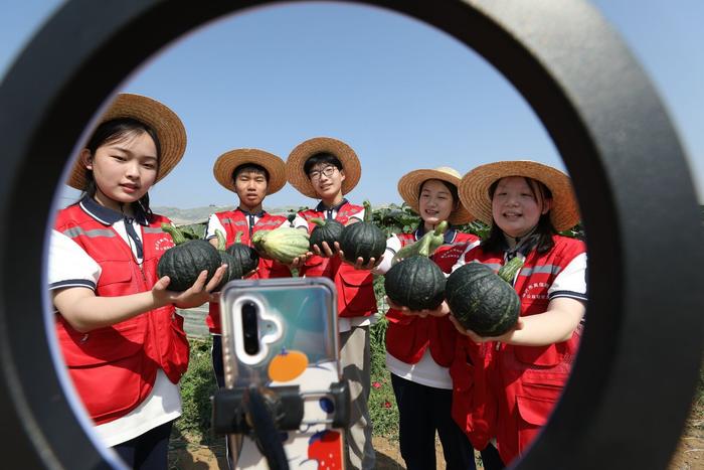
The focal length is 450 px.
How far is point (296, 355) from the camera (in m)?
0.678
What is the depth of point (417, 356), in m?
1.646
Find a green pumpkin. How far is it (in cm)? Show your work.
Location: (482, 300)
Endpoints: (453, 273), (512, 327)
Size in the image = sqrt((512 - 453)^2 + (327 - 273)^2) = 80 px
True size ≈ 21.1 cm
Distance = focal length * true size / size in the image = 450 * 21.1 / 80 = 118.7 cm
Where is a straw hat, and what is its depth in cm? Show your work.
Location: (525, 169)
Endpoints: (461, 182), (575, 198)
Size in the image = sqrt((575 - 461)^2 + (198 - 182)^2) = 115 px
True size ≈ 39.2 cm
Distance = focal length * true size / size in the image = 450 * 39.2 / 115 = 153.4 cm
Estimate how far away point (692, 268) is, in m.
0.507
